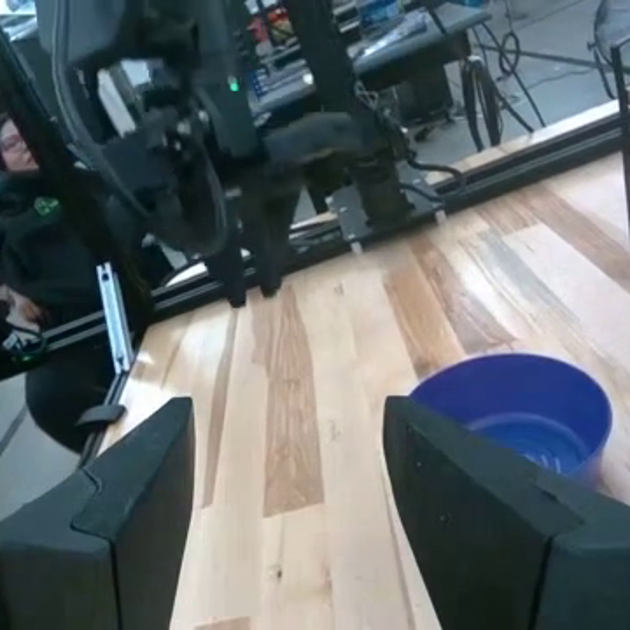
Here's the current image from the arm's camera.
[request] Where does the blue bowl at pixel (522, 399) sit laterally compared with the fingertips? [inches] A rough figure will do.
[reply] Should be 7 inches right.
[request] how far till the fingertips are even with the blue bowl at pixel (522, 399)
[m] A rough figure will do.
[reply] Something like 0.23 metres.
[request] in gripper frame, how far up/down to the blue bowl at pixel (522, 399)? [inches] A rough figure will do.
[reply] It's 5 inches down.
